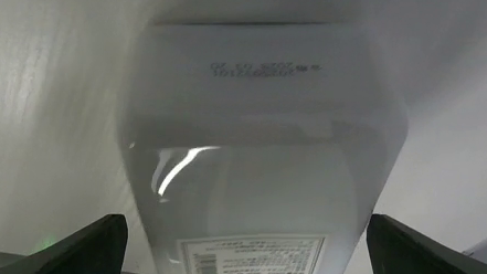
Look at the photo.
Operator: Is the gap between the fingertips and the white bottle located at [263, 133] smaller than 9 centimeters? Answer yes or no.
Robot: Yes.
